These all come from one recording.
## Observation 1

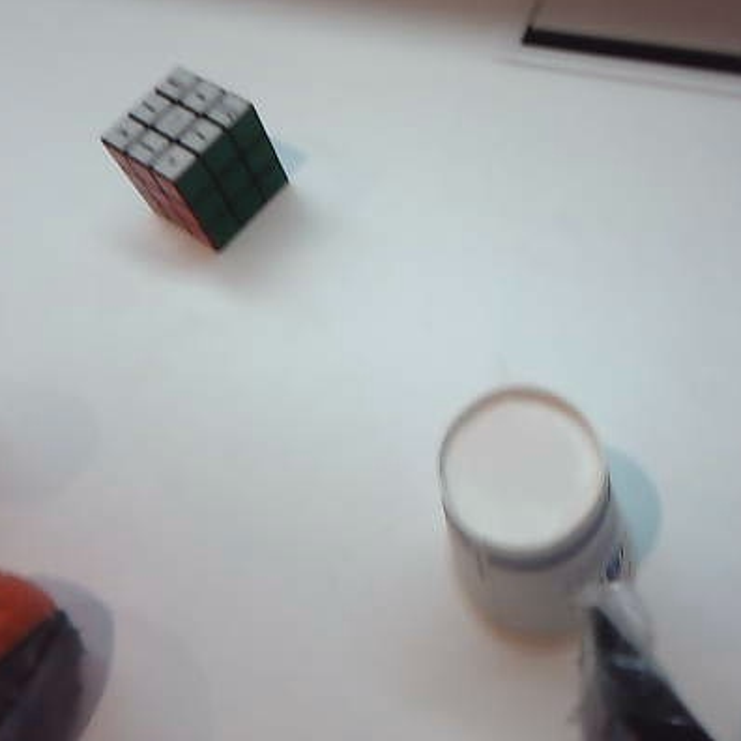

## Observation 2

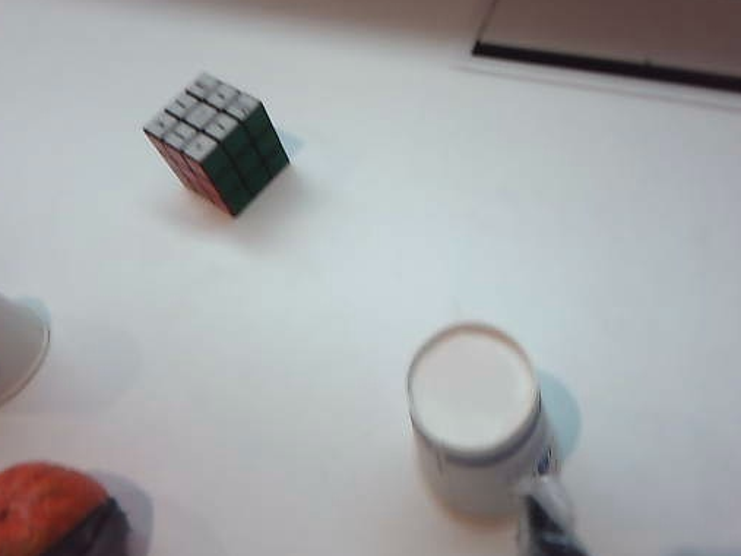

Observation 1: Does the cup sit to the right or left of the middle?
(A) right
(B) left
A
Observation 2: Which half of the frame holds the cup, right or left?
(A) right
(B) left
A
